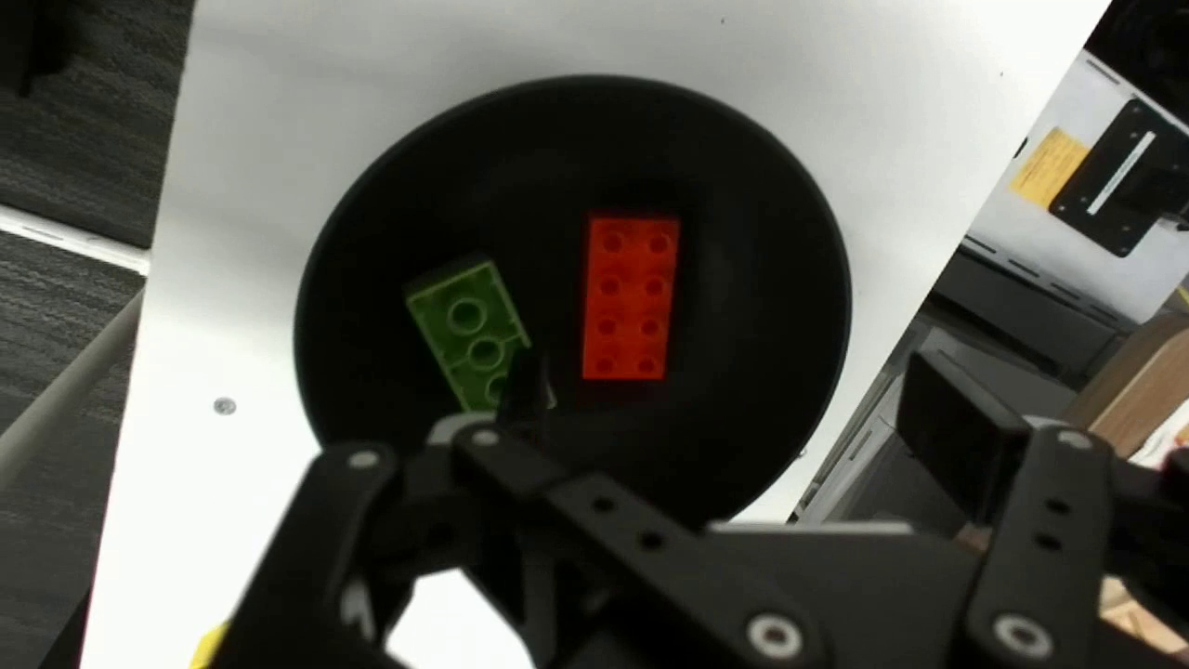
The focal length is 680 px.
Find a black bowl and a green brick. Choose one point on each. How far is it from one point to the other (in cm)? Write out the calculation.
Black bowl: pixel (559, 150), depth ≈ 23.3 cm
Green brick: pixel (460, 305), depth ≈ 22.4 cm
Offset in the image plane ≈ 6.2 cm
Depth offset = 23.3 - 22.4 = 0.9 cm
Total distance = √(offset in the image plane² + depth offset²) = √(6.2² + 0.9²) = 6.3 cm
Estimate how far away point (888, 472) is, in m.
1.052
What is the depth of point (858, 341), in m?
0.305
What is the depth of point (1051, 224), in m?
0.803
